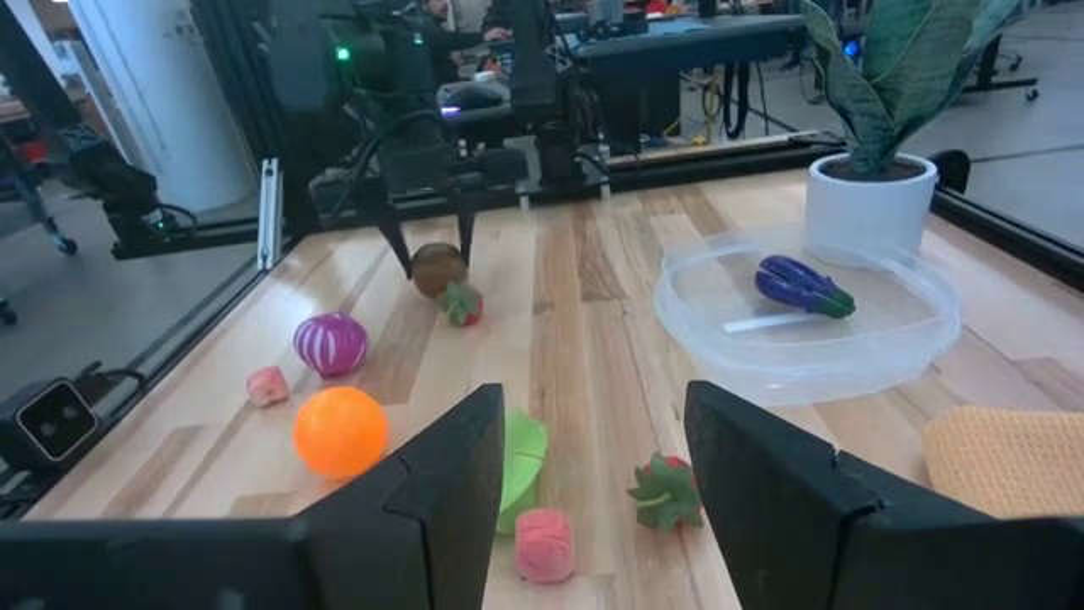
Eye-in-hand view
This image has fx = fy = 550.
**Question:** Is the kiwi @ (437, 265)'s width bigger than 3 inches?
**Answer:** no

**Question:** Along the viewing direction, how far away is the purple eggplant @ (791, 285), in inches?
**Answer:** It's about 15.8 inches away.

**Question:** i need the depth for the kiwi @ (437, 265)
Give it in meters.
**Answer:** About 0.494 meters.

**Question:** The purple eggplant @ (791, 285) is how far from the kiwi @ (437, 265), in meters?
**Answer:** 0.292 meters or so.

